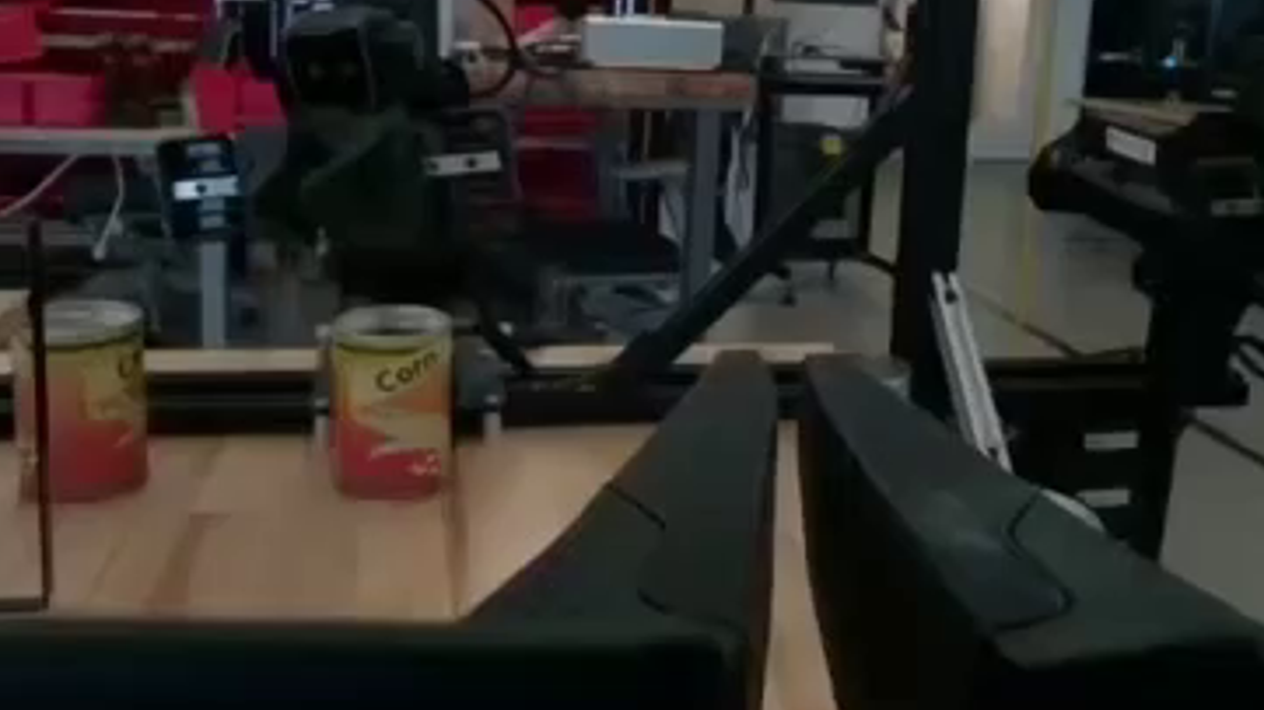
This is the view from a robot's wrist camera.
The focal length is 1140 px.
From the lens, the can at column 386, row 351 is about 63.1cm away.
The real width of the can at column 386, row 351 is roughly 6.7cm.
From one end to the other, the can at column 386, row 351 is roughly 10.9cm.
